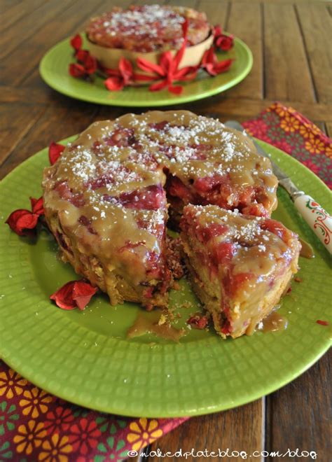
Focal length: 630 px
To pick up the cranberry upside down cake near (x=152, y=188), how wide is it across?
187mm
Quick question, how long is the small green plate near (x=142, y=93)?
227mm
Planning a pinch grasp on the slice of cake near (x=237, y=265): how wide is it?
83mm
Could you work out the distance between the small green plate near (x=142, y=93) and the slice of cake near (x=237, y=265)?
326mm
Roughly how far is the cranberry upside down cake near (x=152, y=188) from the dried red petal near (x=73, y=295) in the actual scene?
104mm
